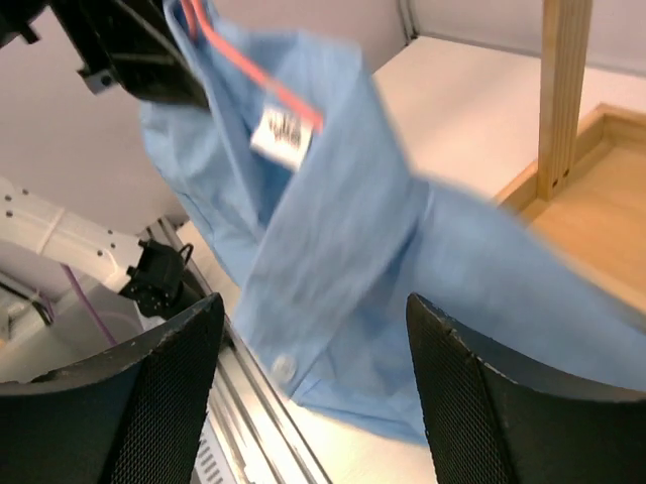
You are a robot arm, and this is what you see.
Before grasping the white label at [281, 136], should you move the gripper right?
Answer:
No
What is the projected distance from the fingertips to the white label at [281, 136] along the approach direction, in millimetres? Leave out the unit.
Answer:
63
